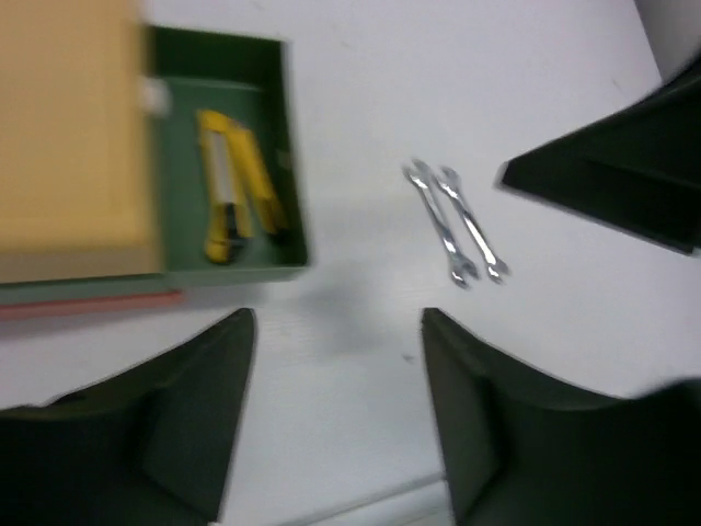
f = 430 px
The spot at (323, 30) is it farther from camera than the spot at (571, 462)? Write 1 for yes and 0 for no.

1

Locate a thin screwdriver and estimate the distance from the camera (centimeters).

There isn't a thin screwdriver in this view.

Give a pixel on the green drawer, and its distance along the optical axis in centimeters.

(287, 164), 31.2 centimetres

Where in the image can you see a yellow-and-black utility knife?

(219, 202)

